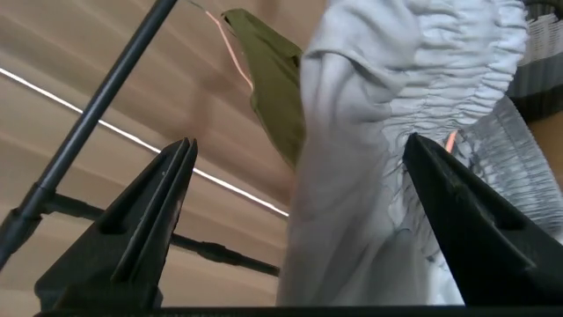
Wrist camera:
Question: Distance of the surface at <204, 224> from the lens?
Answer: 78.8 centimetres from the camera.

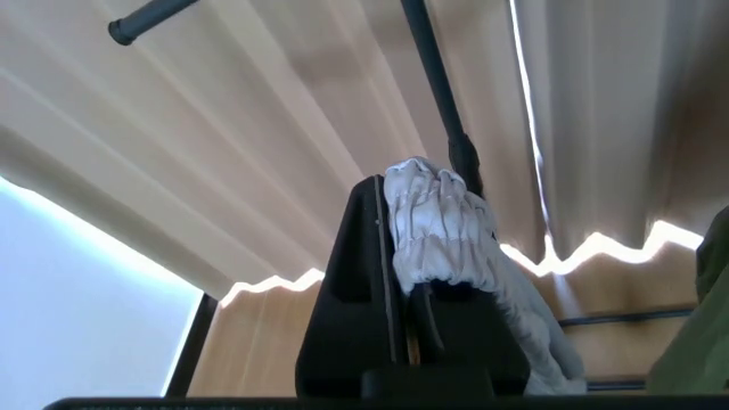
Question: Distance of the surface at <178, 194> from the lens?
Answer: 100.5 centimetres from the camera.

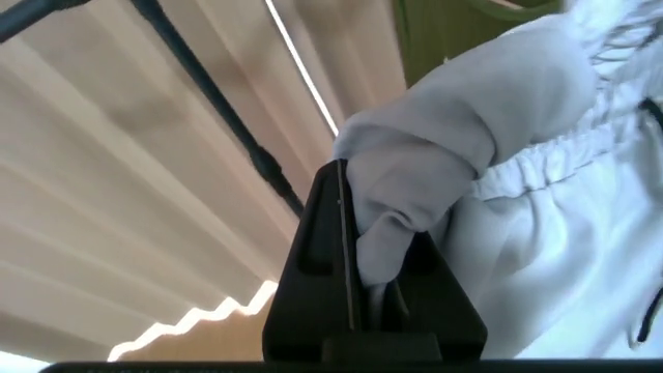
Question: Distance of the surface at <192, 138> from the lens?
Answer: 71.8 centimetres from the camera.

